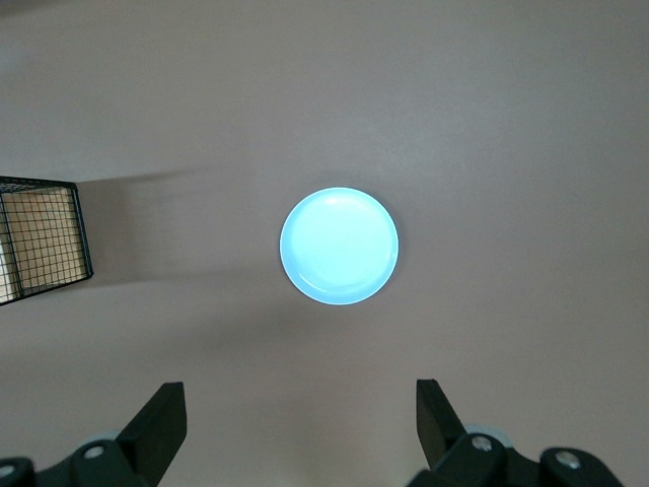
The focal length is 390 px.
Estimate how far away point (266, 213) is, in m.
0.627
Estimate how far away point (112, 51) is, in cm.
60.7
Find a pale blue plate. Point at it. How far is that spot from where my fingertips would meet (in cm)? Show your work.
Where the fingertips would meet: at (301, 388), depth ≈ 16.4 cm
Pale blue plate: at (339, 246), depth ≈ 62.4 cm
Ahead = object depth - fingertip depth = 62.4 - 16.4 = 46.0 cm
Right of the fingertips ≈ 3.0 cm
Down from the fingertips ≈ -5.8 cm
Total distance = √(ahead² + right² + down²) = √(46.0² + 3.0² + (-5.8)²) = 46.5 cm
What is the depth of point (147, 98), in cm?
61.3
